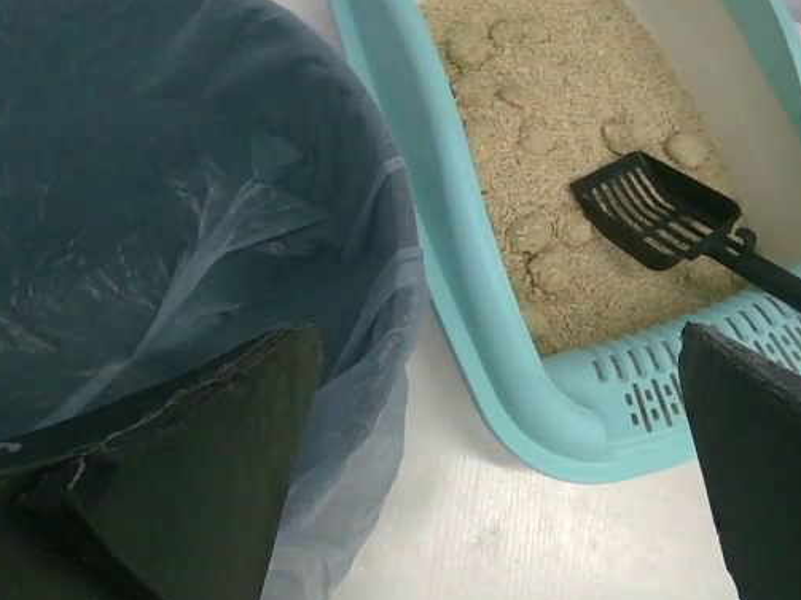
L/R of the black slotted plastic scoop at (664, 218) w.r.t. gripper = right
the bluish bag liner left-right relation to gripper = left
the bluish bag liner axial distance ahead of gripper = 7 in
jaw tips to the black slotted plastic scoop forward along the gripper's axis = 11 in
